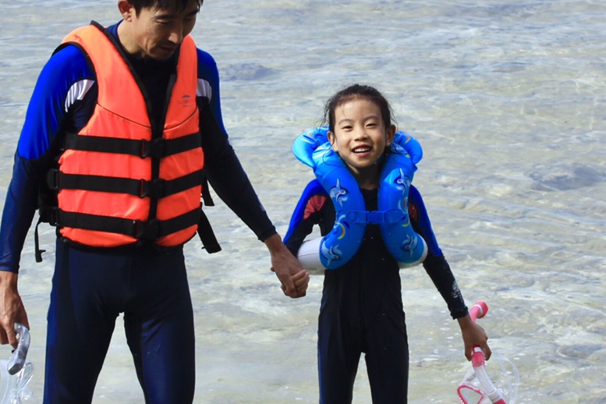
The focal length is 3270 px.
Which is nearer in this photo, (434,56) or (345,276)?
(345,276)

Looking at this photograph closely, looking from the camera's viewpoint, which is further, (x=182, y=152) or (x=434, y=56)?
(x=434, y=56)

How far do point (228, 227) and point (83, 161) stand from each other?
6.48 m

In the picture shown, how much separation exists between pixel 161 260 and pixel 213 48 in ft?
34.8

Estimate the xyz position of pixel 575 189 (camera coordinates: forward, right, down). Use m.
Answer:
(15.21, 1.27, -0.06)

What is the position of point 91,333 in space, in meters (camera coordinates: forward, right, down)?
(8.86, -0.57, 0.36)

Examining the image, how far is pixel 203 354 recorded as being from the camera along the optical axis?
40.9ft

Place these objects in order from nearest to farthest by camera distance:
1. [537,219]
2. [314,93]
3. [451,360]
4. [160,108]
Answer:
1. [160,108]
2. [451,360]
3. [537,219]
4. [314,93]

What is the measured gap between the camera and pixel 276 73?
18442mm

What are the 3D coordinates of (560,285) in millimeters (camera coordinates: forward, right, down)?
(13379, 1053, 343)

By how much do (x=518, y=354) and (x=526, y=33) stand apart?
7.39 meters

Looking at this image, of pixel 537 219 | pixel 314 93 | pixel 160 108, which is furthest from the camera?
pixel 314 93

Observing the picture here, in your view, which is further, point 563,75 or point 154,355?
point 563,75

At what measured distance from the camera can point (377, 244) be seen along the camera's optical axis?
9.55 meters

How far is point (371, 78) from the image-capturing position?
59.6 feet

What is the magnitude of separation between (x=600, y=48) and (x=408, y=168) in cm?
954

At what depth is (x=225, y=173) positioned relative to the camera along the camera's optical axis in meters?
9.20

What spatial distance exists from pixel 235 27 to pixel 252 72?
1629mm

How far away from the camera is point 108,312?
883 cm

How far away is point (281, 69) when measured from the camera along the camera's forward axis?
18.6m

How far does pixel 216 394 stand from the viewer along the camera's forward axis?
11.8 meters

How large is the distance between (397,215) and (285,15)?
11136mm

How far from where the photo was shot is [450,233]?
570 inches
